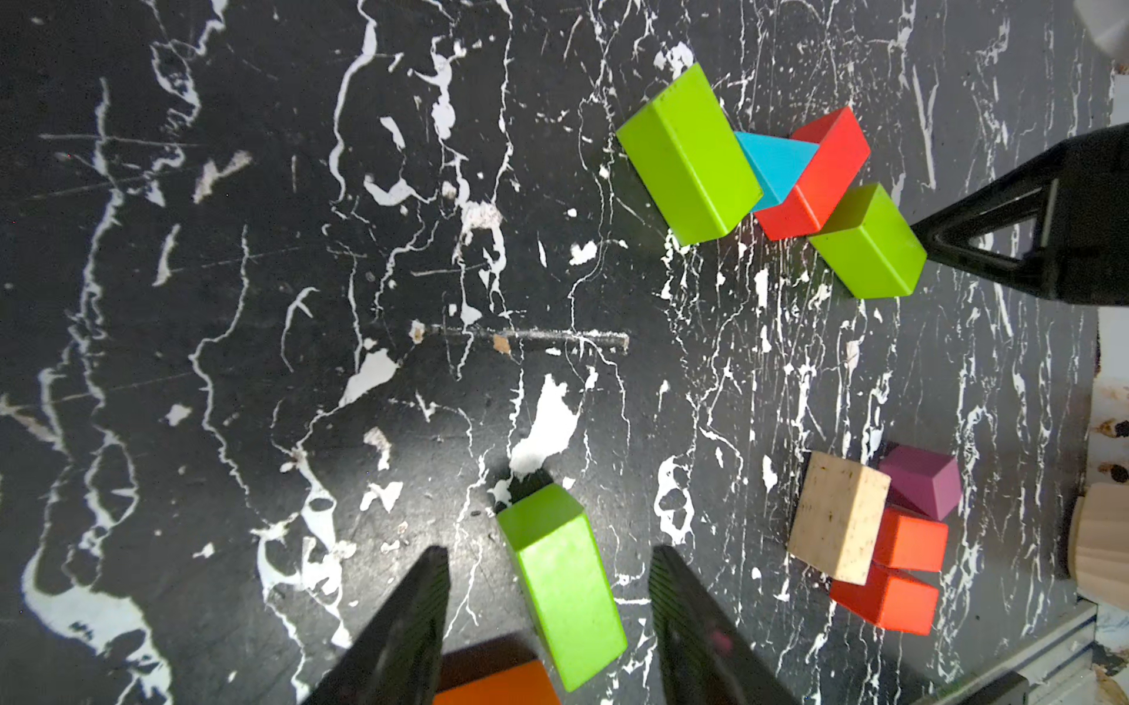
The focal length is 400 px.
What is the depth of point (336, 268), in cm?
13.7
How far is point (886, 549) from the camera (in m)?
0.228
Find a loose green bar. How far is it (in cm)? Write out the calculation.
Location: (561, 586)
Edge pixels: (525, 600), (605, 572)
Span in pixels = √((605 − 525)² + (600 − 572)²) = 85 px
True span ≈ 3.1 cm
Distance = focal length × true span / span in pixels = 400 × 3.1 / 85 = 14.6 cm
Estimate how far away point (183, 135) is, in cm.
11.9
